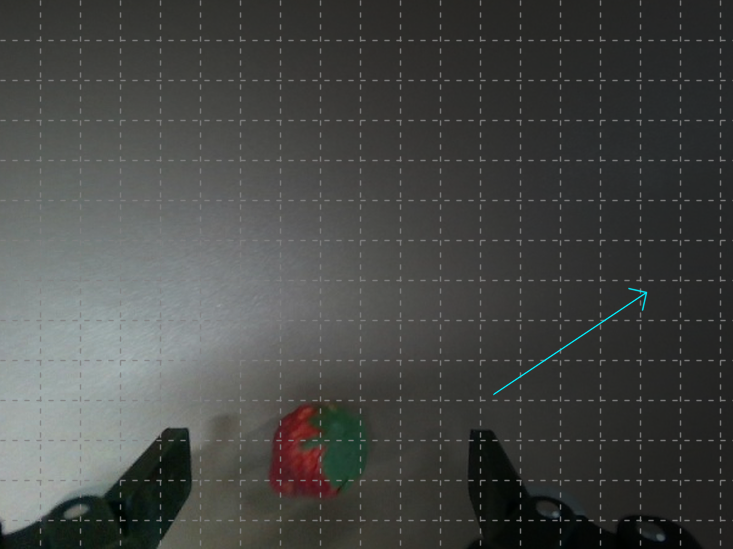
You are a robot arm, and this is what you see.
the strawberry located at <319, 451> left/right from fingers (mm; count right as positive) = -3
